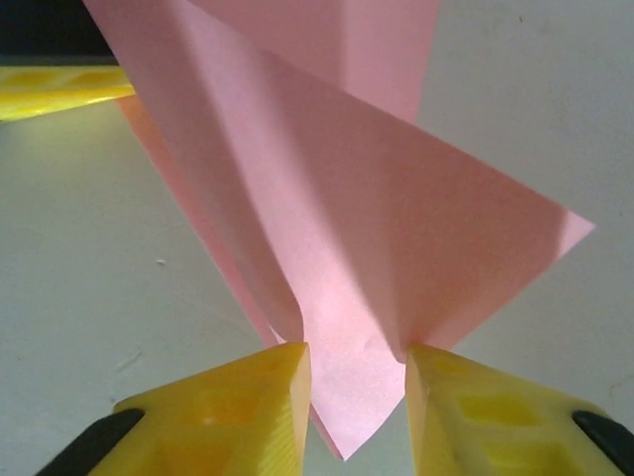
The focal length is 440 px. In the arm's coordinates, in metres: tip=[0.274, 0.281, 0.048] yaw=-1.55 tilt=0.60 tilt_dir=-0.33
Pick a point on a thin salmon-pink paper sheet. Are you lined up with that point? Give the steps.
Thin salmon-pink paper sheet: at (362, 239)
Going straight down, the gripper lands at: (342, 344)
Offset right in the picture ≈ 0.003 m
Offset up in the picture ≈ 0.027 m
Picture right, in the arm's axes = (cos(yaw), sin(yaw)) = (cos(-1.55), sin(-1.55)) = (0.021, -1.000)
Picture up, in the arm's axes = (-sin(yaw), cos(yaw)) = (1.000, 0.021)
Move = offset right · picture right + offset up · picture up = 0.003 · (0.021, -1.000) + 0.027 · (1.000, 0.021) = (0.027, -0.002) m
New position = tip + move = (0.274, 0.281) + (0.027, -0.002) = (0.301, 0.279) m
Length of the move = √(0.027² + (-0.002)²) = 0.027 m
Lined up (within 0.02 m)? 0.027 ≥ 0.02, so no
